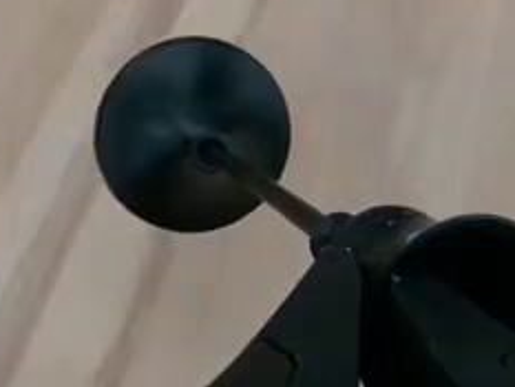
Jaw opening for the disc at pixel (x=193, y=93)? No need to be exact. Say it as you would aloud.
Fifty millimetres
